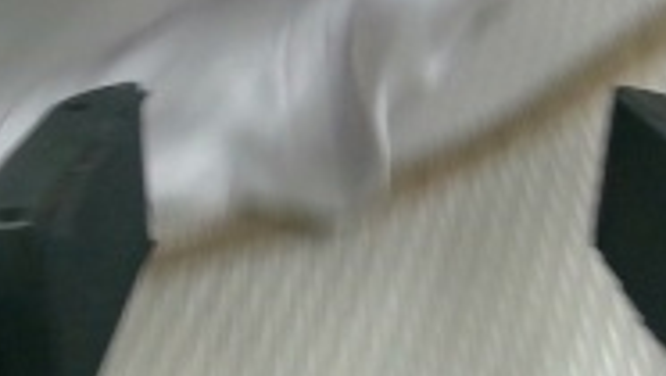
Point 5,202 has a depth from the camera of 7.3 cm.
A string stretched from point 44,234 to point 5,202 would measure 0.7 cm.
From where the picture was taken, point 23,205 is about 7.2 cm away.
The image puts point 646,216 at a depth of 9.4 cm.
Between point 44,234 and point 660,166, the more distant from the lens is point 660,166.
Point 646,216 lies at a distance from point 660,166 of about 0.7 cm.
